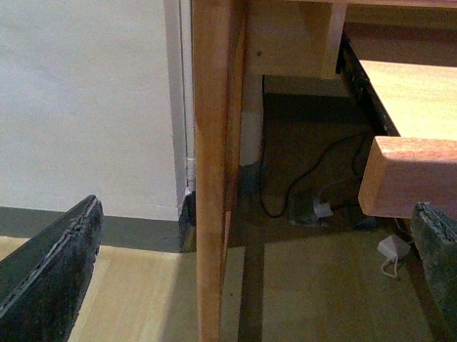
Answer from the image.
lateral gap from the jaws to the desk leg = left by 1.1 centimeters
forward gap from fingertips along the tool axis to the desk leg = 30.0 centimeters
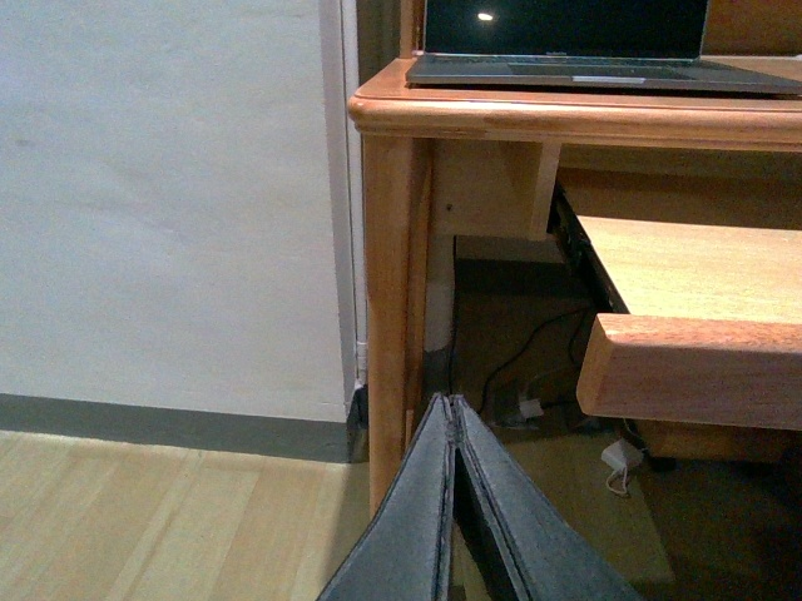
lateral gap from the jaws to the desk leg = left by 1.1 centimeters
forward gap from fingertips along the tool axis to the desk leg = 30.0 centimeters
